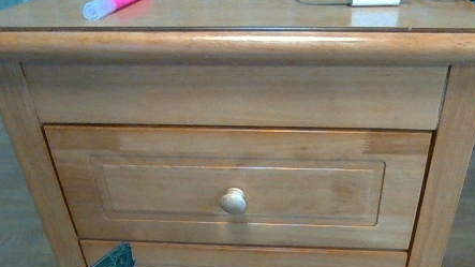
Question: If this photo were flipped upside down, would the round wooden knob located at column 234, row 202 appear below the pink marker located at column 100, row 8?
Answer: No.

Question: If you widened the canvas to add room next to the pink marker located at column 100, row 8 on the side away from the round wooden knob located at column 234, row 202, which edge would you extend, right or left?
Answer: Left.

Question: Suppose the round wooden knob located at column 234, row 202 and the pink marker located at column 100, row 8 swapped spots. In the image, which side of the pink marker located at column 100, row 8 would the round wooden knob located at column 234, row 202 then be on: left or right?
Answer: Left.

